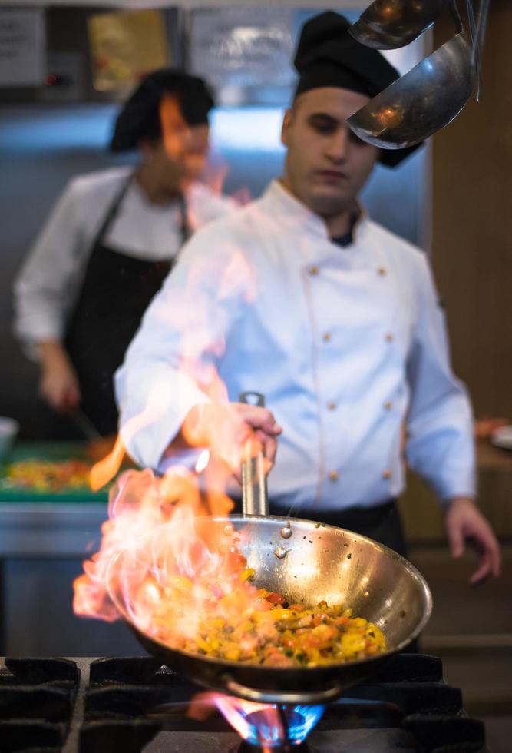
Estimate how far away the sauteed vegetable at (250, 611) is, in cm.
96.3
